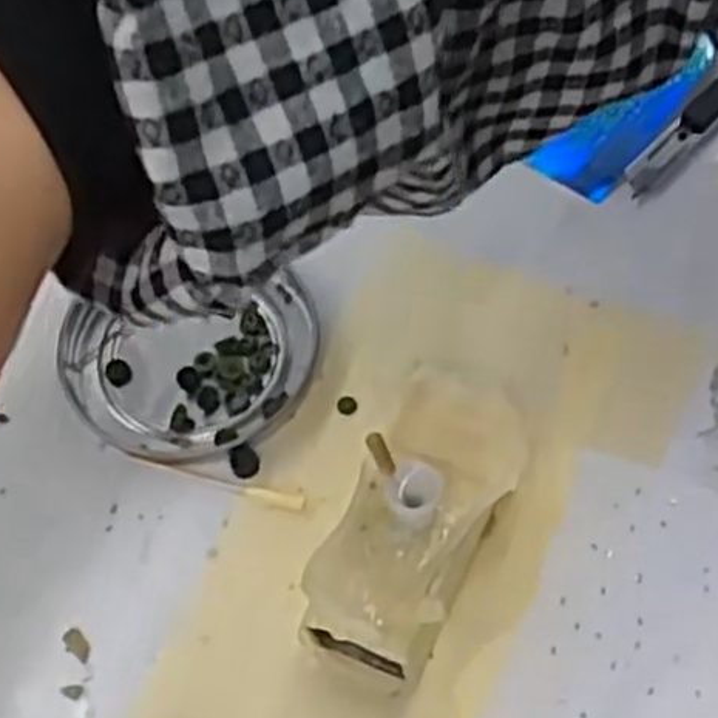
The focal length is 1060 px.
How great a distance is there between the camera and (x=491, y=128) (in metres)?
0.27

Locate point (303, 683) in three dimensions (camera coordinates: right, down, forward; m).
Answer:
(-0.016, 0.090, 0.289)

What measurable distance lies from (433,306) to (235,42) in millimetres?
178

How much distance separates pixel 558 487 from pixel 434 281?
7.9cm

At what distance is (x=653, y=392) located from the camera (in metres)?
0.33

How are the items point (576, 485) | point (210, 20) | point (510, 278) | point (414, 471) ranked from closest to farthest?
point (210, 20), point (414, 471), point (576, 485), point (510, 278)

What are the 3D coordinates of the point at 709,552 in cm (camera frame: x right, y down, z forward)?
(10.2, 5.6, 30.0)

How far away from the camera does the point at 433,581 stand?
0.27 meters

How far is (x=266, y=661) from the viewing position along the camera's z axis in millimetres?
294

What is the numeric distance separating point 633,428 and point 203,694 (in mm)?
151

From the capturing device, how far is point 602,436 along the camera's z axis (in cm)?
32.4

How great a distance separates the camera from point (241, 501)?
0.32 metres

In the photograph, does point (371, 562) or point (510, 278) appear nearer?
point (371, 562)

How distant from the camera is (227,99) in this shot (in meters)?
0.18

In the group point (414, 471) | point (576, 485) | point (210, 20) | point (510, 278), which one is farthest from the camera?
point (510, 278)

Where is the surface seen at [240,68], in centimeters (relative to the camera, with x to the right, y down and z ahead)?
(-1.8, -4.5, 17.7)

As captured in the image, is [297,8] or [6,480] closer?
[297,8]

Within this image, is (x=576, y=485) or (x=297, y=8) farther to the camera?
(x=576, y=485)

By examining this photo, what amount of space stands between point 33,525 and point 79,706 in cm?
5.9

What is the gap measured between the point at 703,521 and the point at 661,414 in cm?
3.7

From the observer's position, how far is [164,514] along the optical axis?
32.0 cm

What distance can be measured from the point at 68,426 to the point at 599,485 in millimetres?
163

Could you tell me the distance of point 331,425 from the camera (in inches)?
13.02
